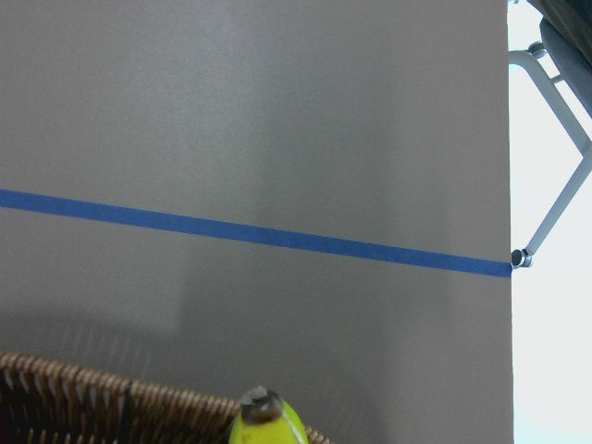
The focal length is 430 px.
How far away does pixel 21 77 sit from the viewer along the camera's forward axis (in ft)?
0.85

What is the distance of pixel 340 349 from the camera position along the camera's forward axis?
25.3 cm

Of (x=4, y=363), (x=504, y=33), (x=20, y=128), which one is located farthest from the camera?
(x=504, y=33)

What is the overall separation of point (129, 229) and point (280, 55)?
0.15 metres

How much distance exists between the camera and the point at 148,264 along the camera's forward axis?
0.807 feet

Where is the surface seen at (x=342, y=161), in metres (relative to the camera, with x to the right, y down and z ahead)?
(0.031, -0.039, 0.281)

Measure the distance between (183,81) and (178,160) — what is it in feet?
0.18

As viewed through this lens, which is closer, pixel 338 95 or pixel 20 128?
pixel 20 128

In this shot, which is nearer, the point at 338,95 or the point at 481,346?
the point at 481,346

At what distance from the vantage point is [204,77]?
0.915ft

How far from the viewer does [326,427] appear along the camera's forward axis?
242 millimetres

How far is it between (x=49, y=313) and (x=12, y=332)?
0.02 meters

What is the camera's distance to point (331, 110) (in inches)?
11.37

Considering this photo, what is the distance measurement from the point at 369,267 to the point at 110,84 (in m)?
0.20

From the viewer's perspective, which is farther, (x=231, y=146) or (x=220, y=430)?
(x=231, y=146)

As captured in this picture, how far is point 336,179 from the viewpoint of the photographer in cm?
27.7

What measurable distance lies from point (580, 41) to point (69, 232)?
3.213 ft

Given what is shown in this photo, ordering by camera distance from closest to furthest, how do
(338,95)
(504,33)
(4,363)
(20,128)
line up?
(4,363), (20,128), (338,95), (504,33)

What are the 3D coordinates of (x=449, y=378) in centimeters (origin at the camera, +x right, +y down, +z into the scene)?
(9.3, 9.7, 26.1)

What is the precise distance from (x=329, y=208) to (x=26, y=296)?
0.18 m

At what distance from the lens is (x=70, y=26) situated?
0.890 ft

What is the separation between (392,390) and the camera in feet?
0.83

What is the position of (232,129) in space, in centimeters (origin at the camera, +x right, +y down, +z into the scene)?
(-4.1, -5.9, 27.4)
